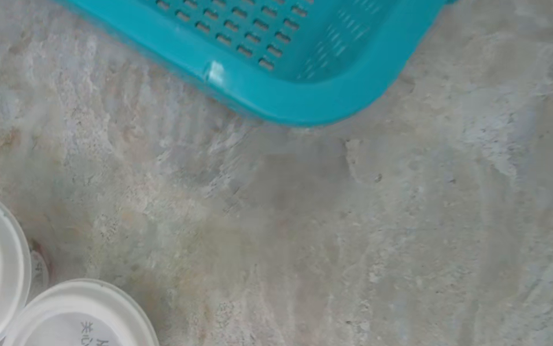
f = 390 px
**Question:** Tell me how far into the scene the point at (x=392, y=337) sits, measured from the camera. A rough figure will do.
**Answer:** Estimated at 24 cm.

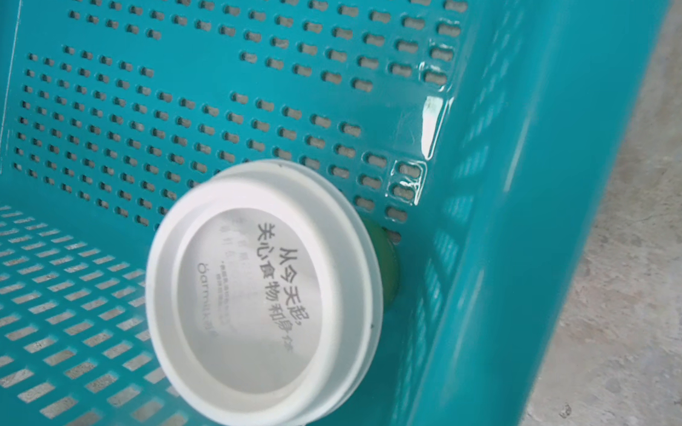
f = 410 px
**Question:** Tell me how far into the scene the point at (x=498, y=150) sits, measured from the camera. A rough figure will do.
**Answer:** Estimated at 6 cm.

